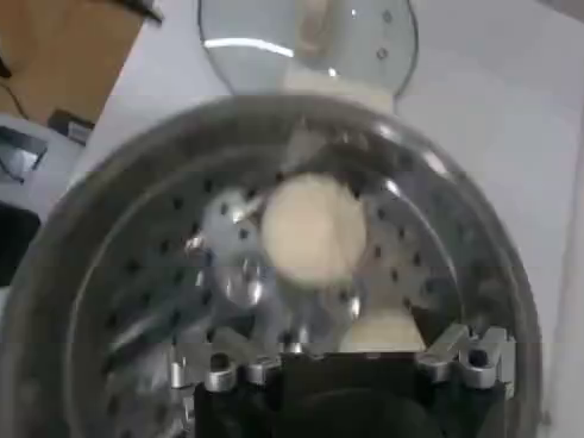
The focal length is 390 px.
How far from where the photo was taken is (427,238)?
29.1 centimetres

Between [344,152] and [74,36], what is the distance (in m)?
1.260

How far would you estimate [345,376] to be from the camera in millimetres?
121

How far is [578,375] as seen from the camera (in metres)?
0.411

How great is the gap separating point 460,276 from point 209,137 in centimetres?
19.6

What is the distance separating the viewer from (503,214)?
0.477m

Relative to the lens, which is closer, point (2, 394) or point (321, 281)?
point (2, 394)

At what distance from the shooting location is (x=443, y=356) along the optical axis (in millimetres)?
126

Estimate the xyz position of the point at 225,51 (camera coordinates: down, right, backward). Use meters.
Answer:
(-0.204, -0.081, -0.482)

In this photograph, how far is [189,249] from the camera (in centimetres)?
28.0

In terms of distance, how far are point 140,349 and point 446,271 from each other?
0.220 meters

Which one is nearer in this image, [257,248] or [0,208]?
[257,248]

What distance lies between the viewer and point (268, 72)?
482 mm

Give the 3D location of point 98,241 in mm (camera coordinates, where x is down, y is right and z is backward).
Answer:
(14, -124, -256)

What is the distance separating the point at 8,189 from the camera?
887 millimetres

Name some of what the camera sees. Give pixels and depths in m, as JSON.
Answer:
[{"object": "steamer wall", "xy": [76, 274], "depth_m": 0.248}]

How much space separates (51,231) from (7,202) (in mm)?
822

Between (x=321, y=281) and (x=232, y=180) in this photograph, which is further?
(x=232, y=180)
